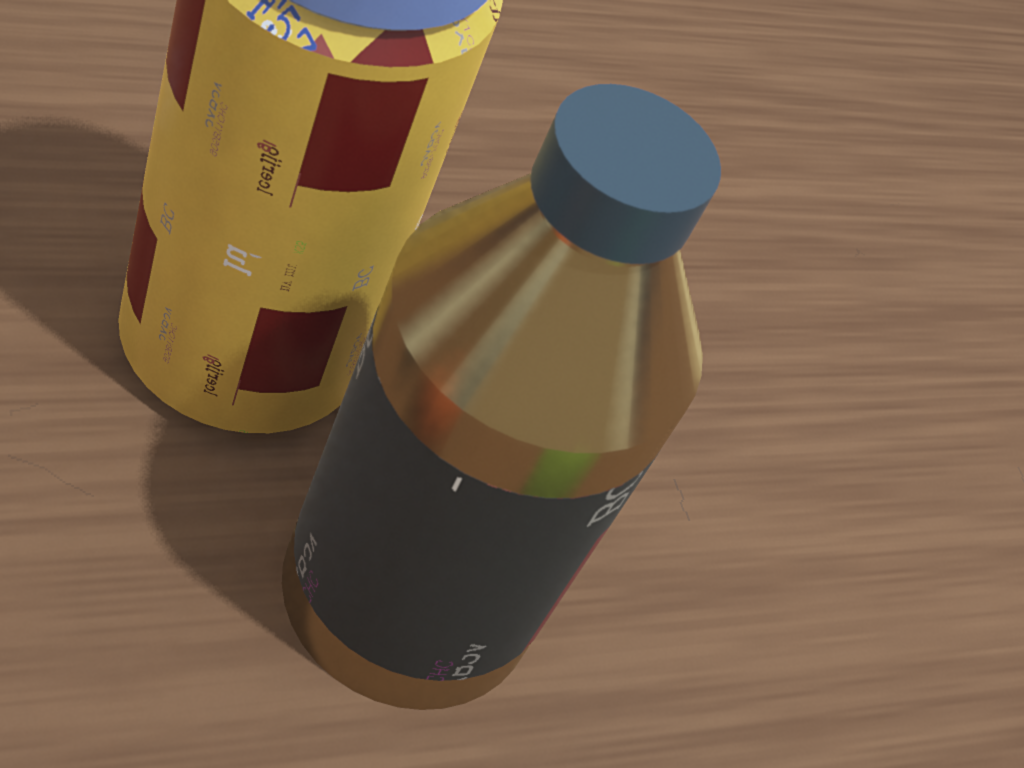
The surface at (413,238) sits 29.4cm from the camera.
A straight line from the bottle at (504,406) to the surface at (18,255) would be 18.1cm long.
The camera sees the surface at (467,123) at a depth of 48.3cm.
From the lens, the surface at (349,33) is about 28.8cm away.
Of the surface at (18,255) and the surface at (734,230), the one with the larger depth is the surface at (734,230).
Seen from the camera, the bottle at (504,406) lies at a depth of 27.3cm.
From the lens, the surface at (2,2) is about 45.2cm away.
